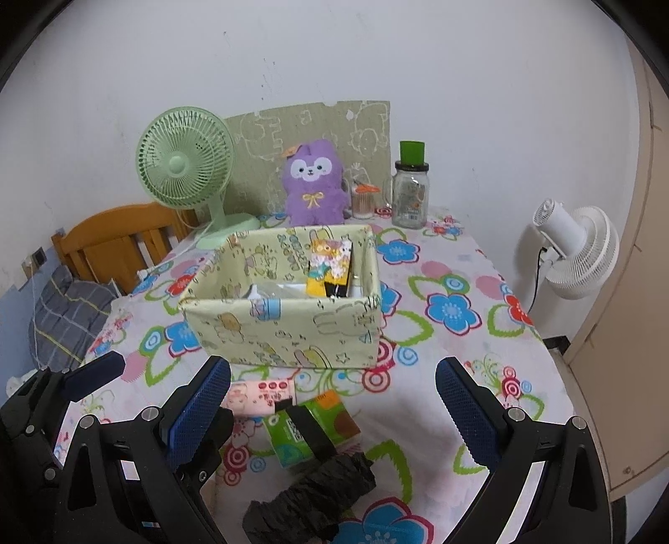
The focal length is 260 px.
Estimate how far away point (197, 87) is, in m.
0.45
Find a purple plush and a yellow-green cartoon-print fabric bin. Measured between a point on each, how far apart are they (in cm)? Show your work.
Purple plush: pixel (317, 199), depth ≈ 51.6 cm
Yellow-green cartoon-print fabric bin: pixel (312, 333), depth ≈ 22.8 cm
Offset in the image plane ≈ 22.4 cm
Depth offset = 51.6 − 22.8 = 28.8 cm
Straight-line distance = √(offset in the image plane² + depth offset²) = √(22.4² + 28.8²) = 36.5 cm
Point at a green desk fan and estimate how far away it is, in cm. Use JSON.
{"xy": [184, 150], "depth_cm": 36.3}
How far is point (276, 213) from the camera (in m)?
0.67
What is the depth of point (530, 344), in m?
0.26
